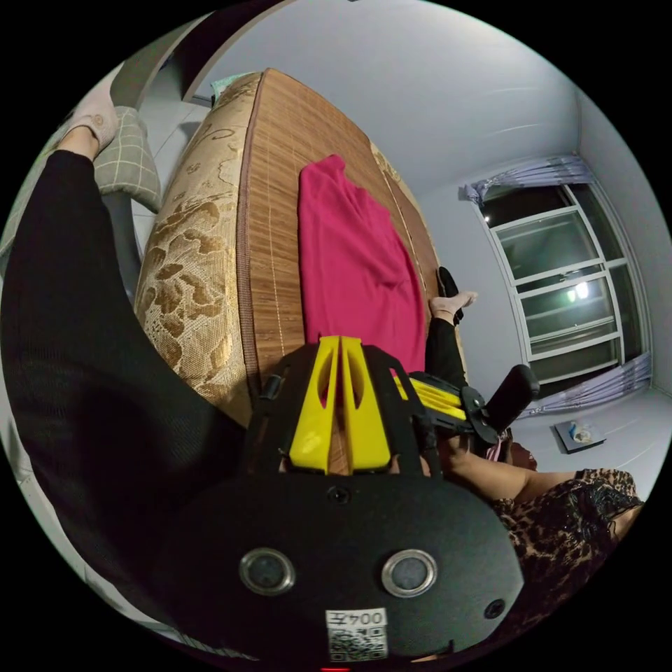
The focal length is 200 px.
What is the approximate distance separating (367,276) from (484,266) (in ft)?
11.353

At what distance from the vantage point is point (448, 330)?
3.483 ft

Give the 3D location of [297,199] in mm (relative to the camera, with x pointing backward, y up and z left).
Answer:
(-436, 378, 108)

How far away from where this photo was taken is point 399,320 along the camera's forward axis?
0.767m

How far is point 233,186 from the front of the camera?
11.57 inches

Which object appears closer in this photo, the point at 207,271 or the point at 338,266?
the point at 207,271

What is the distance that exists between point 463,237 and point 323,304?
12.662 feet

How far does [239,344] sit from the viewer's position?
0.277 m

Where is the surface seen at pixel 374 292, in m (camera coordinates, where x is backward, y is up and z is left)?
(-0.647, 0.166, -0.122)

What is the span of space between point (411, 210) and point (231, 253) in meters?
2.114

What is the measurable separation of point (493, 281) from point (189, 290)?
3947 mm

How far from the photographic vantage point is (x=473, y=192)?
2594mm

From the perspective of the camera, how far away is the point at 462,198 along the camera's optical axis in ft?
9.148

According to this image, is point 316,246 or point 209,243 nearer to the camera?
point 209,243

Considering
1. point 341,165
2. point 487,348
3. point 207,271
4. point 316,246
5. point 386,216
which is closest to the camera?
point 207,271

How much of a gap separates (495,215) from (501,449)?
4032mm

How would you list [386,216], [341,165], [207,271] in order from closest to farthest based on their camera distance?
[207,271]
[341,165]
[386,216]

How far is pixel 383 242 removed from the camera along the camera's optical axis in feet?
2.468

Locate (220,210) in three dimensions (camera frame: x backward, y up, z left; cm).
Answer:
(-27.8, 24.5, 22.0)

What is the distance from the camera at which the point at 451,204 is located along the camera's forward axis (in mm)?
2919

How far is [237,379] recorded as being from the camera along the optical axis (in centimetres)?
26.6

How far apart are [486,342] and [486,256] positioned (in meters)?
1.536

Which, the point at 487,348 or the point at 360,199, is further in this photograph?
the point at 487,348
